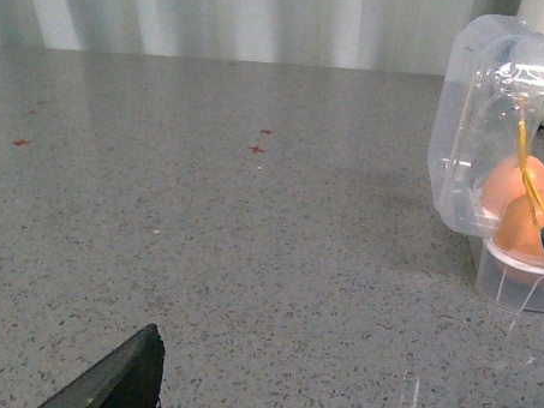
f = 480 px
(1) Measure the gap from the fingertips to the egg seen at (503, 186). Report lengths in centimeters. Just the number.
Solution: 20.0
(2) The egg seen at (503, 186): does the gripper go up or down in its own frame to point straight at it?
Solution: down
